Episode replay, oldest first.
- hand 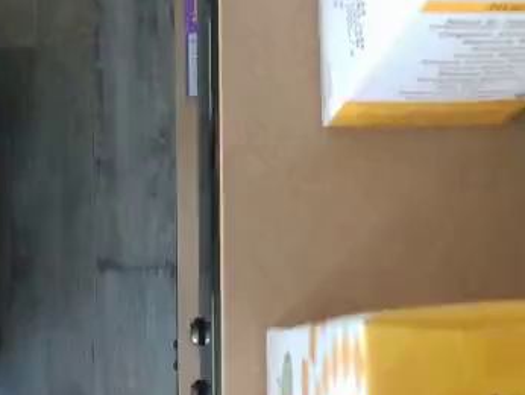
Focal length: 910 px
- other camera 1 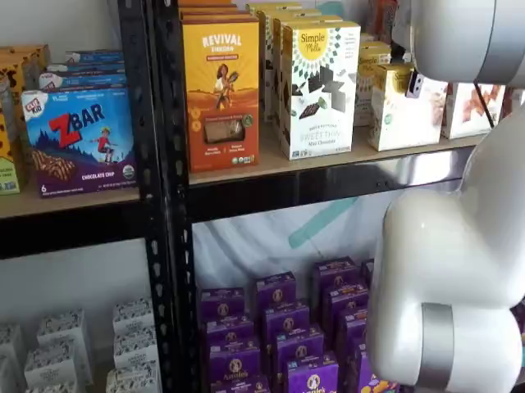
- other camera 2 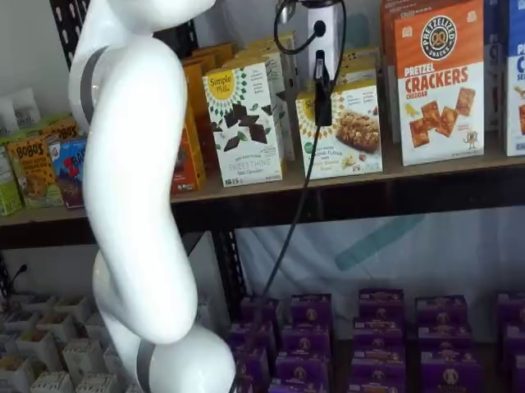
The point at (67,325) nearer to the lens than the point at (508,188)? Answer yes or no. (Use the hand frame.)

no

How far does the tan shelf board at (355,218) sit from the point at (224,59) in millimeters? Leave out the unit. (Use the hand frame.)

59

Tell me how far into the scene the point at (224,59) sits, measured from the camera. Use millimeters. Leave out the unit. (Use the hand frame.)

262

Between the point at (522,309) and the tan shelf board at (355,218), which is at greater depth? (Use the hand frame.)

tan shelf board at (355,218)

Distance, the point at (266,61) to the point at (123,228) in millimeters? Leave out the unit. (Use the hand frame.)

735

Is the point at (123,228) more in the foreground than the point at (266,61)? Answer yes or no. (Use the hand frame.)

no

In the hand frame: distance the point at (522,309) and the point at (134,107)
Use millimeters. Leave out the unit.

905

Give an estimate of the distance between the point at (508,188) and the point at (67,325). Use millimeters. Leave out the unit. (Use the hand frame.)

758

